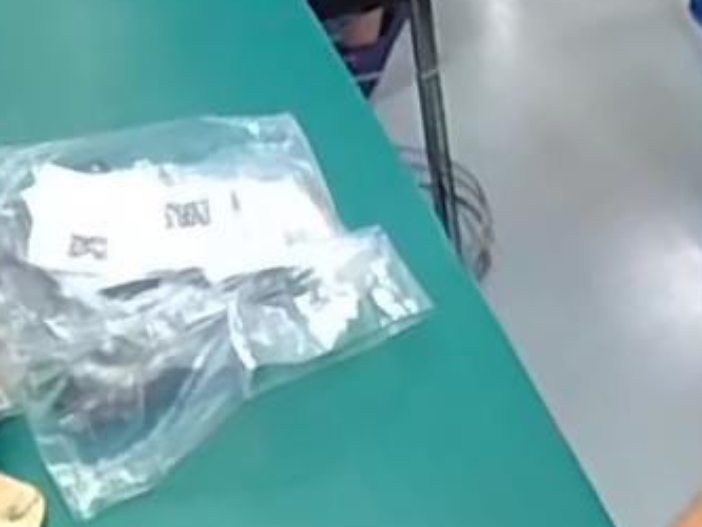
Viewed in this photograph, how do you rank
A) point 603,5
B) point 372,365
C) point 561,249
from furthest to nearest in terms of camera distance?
point 603,5
point 561,249
point 372,365

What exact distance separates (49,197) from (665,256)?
1567 mm

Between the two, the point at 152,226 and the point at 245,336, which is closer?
the point at 245,336

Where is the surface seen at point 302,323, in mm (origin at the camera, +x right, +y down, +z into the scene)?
(-17, 21, 490)

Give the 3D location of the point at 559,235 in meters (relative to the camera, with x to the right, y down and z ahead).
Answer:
(0.322, -0.044, 2.106)

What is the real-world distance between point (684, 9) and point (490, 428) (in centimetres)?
193.9

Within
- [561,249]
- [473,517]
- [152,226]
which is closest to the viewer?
[473,517]

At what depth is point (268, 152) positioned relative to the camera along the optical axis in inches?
24.51

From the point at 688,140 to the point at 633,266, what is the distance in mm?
267

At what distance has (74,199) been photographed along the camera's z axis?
572mm

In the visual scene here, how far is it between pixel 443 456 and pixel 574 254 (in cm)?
160.1

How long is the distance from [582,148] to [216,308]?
1.80 metres

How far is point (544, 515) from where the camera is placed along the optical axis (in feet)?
1.51

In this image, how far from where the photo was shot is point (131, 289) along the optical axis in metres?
0.53

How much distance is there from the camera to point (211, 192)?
0.58 metres

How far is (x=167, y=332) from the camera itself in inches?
19.46

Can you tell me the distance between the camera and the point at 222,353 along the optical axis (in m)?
0.48

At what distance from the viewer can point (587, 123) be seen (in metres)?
2.25

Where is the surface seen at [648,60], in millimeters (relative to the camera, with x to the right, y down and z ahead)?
(498, -341, 2276)

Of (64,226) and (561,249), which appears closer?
(64,226)

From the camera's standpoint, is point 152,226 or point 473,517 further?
point 152,226

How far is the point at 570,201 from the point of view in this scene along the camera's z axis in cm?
215.4

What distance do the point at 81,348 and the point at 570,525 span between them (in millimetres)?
184
